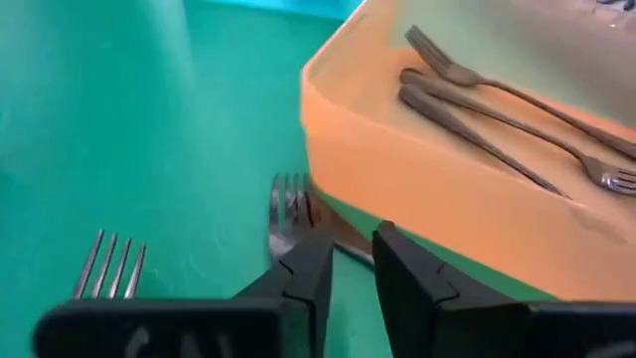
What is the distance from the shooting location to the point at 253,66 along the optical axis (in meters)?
0.24

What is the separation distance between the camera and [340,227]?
0.562ft

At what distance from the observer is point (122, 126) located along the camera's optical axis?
0.639 ft

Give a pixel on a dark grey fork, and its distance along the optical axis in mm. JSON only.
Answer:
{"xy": [289, 210], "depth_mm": 171}

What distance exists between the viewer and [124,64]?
8.90 inches

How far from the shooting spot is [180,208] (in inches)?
6.69

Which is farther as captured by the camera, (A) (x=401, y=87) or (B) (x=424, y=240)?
(A) (x=401, y=87)

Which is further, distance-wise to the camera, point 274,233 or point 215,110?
point 215,110

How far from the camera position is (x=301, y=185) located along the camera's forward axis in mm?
184

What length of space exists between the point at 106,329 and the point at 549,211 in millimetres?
151

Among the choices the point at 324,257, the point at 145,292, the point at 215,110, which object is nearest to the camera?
the point at 324,257

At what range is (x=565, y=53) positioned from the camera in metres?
0.24

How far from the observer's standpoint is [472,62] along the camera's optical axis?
264mm

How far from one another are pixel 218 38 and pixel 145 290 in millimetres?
200

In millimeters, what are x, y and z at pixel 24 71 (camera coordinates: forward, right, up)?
(208, -194, 72)

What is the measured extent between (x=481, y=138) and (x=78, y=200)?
0.25 m

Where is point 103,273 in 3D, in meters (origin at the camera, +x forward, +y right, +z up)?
(0.143, -0.098, -0.042)

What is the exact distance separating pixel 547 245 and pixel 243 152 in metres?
0.16
